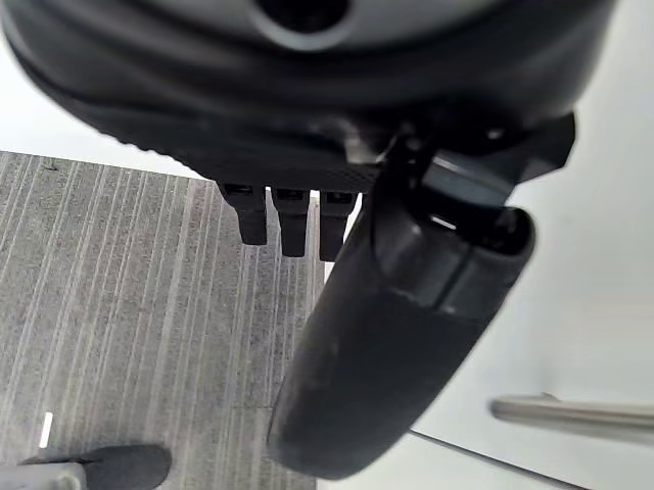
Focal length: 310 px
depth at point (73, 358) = 49.1 centimeters
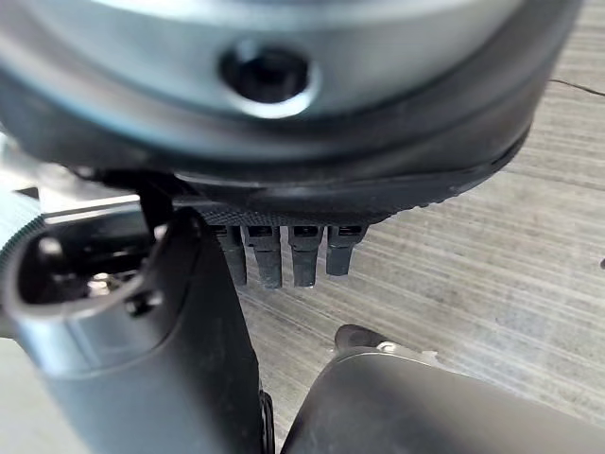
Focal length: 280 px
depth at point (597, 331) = 47.9 centimeters
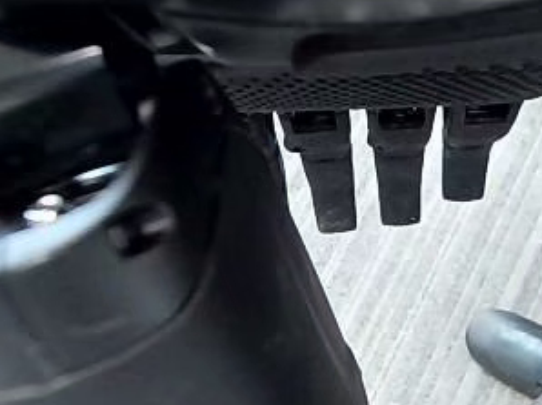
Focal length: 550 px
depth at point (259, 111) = 8.6 centimeters
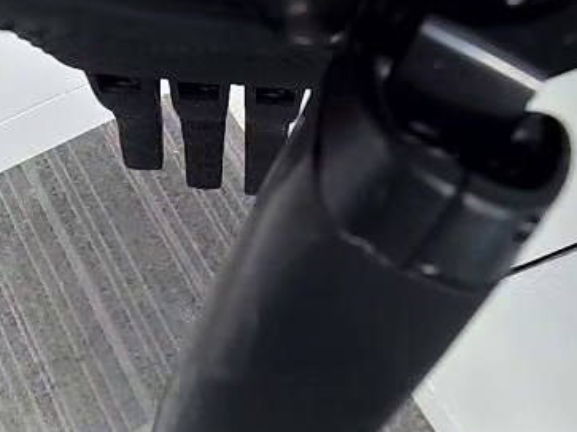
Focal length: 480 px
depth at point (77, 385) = 58.0 centimeters
